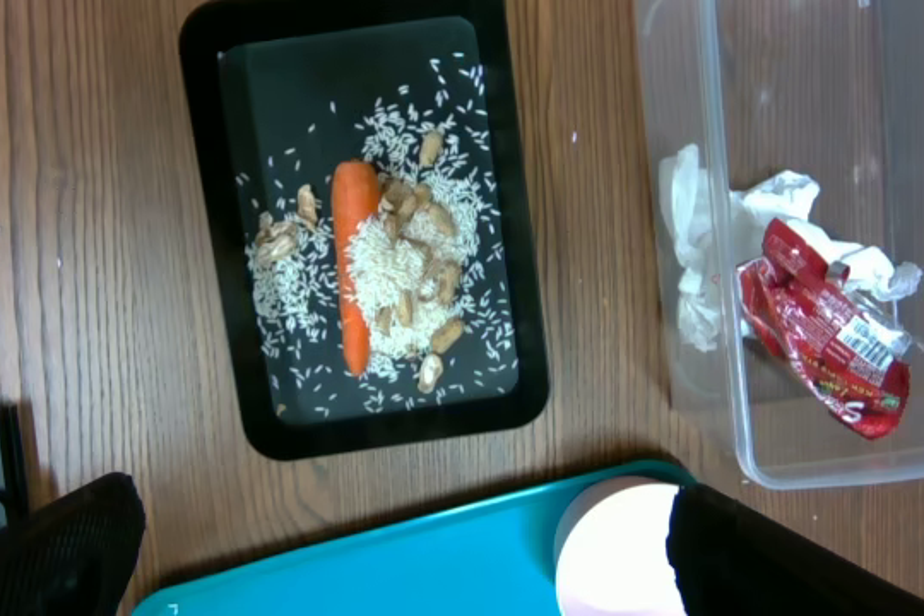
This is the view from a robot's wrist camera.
Does the red wrapper sit on the left-hand side of the gripper in this picture? Answer in JSON.
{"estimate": false}
Is the teal tray seen at column 461, row 562 on the gripper's right or left side? Answer in JSON.
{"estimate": "right"}
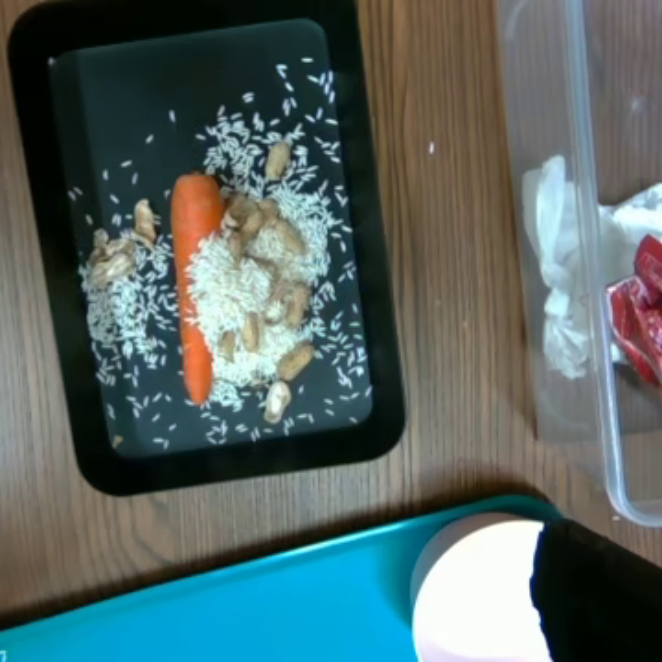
Does the carrot sit on the left-hand side of the gripper in this picture? Answer in JSON.
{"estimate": true}
Is the black tray seen at column 59, row 28 on the gripper's right or left side? Answer in JSON.
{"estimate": "left"}
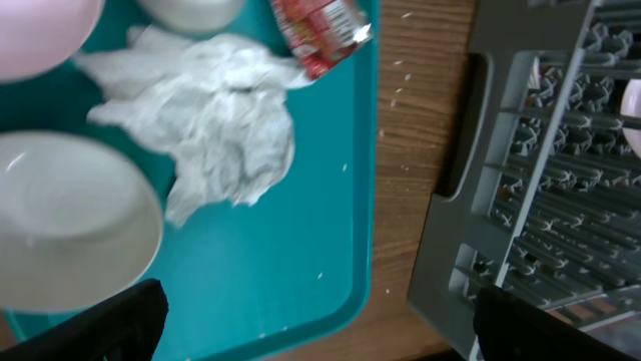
Does the white bowl seen at column 81, row 212 sit on the left-hand side of the gripper in this picture? Answer in JSON.
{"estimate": true}
